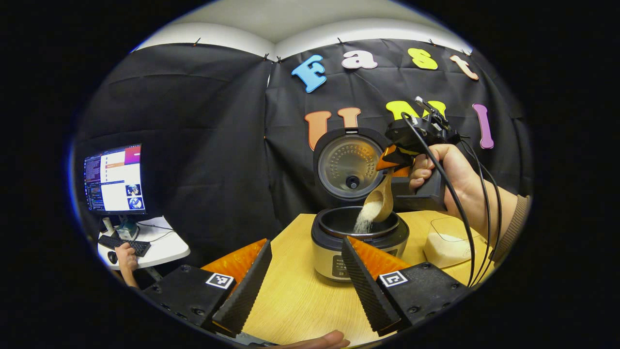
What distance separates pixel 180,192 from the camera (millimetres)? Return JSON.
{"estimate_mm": 542}
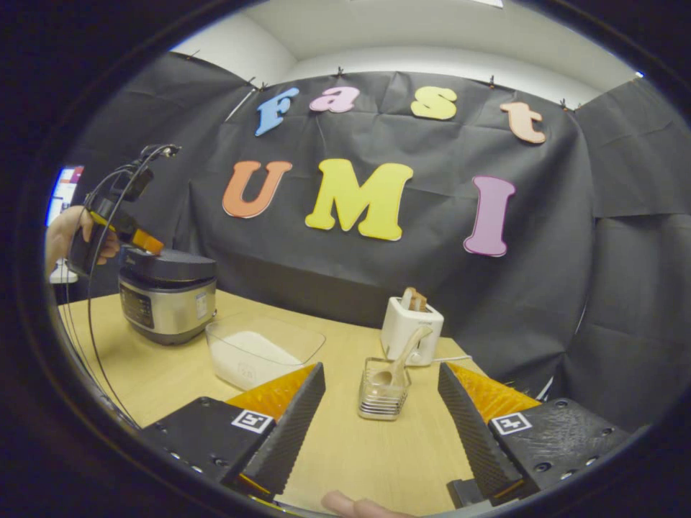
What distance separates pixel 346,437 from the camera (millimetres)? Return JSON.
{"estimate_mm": 241}
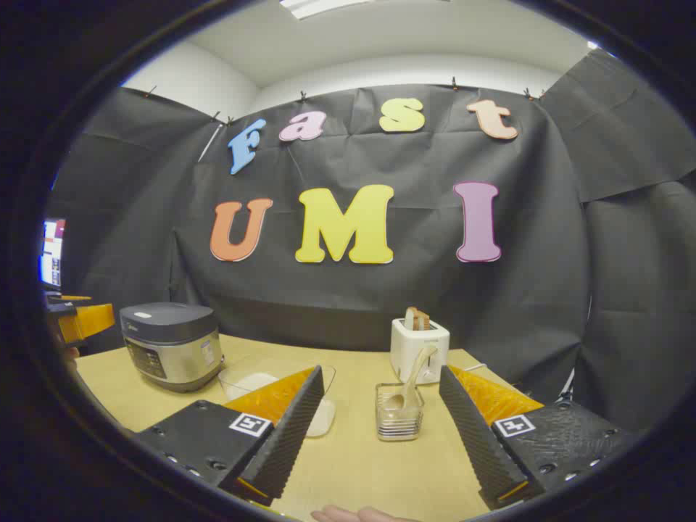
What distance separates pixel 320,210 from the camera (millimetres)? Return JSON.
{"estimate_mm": 858}
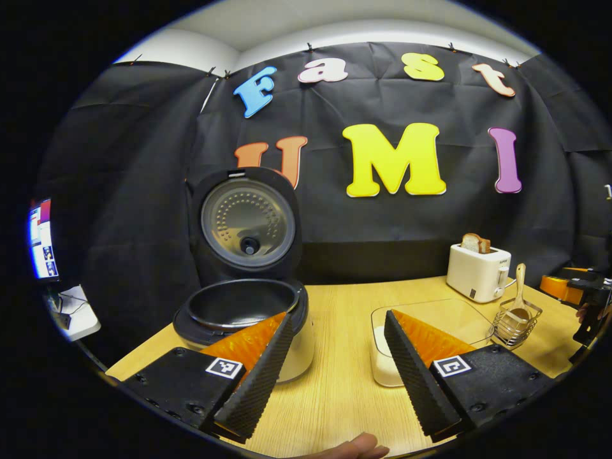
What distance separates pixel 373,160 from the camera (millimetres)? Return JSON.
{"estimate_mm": 601}
